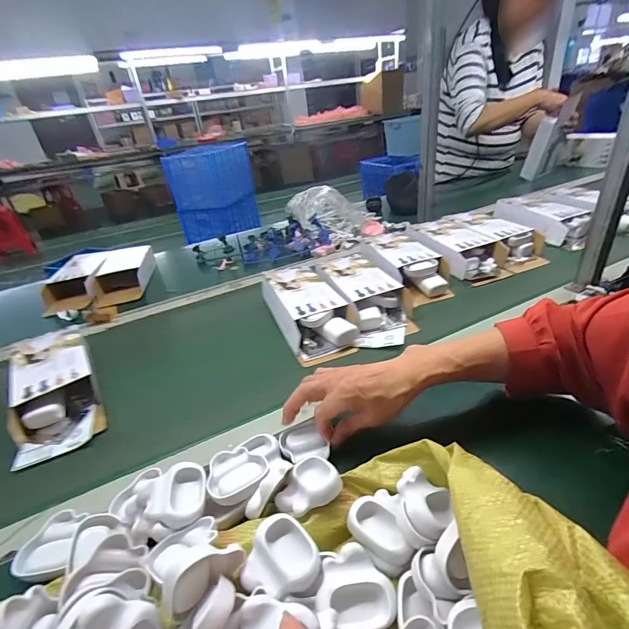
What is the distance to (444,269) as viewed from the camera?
2.401ft

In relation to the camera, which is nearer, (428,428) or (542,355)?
(542,355)

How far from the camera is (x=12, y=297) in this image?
39.79 inches

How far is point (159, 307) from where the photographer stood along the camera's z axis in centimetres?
78.0

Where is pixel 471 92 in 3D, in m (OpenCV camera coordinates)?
(0.508, -0.705, 1.246)

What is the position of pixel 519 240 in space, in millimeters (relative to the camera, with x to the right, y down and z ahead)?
(430, -150, 778)

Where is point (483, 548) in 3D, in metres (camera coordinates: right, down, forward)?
(0.100, 0.138, 0.203)

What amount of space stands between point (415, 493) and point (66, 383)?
473 millimetres

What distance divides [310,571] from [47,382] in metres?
0.440

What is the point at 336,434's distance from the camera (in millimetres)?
400

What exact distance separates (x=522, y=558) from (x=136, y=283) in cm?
87.8

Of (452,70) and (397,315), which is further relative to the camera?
(452,70)

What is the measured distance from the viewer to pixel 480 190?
151.4 cm

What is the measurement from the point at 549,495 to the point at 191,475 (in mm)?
370

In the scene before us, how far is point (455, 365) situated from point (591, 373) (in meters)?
0.126

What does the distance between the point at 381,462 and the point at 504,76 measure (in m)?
1.451

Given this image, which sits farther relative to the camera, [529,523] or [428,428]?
[428,428]

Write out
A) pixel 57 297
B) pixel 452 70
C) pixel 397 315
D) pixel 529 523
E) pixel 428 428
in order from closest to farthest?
1. pixel 529 523
2. pixel 428 428
3. pixel 397 315
4. pixel 57 297
5. pixel 452 70

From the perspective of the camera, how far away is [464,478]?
25.8cm

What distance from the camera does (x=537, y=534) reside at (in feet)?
0.656

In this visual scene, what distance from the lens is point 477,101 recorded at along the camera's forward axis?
4.011 ft

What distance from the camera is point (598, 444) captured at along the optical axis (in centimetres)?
38.4

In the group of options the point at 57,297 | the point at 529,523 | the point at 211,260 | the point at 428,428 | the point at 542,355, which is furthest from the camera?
the point at 211,260
